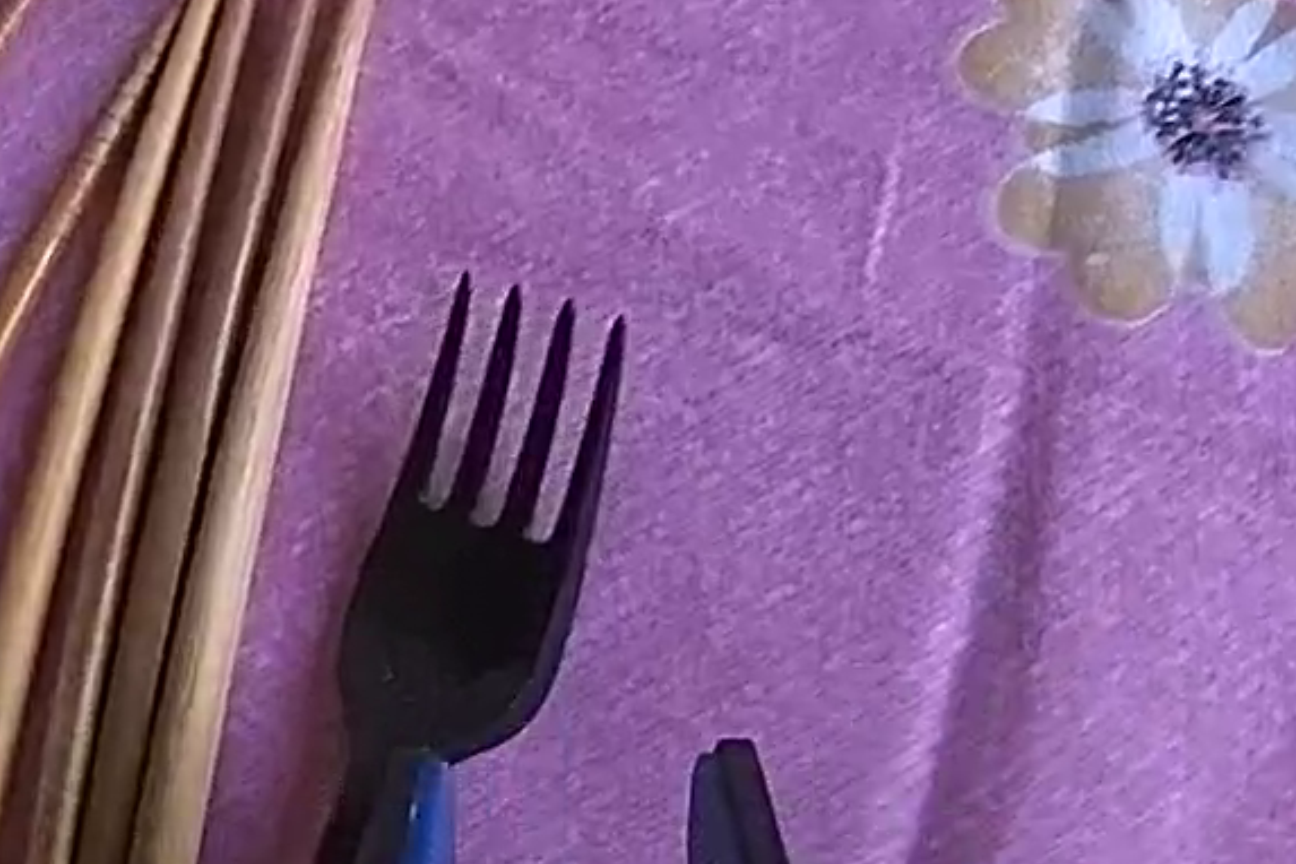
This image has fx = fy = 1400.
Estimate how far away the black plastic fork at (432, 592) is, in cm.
16.8
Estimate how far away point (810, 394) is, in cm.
16.3
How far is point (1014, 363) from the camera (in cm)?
16.0
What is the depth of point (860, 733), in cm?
15.0
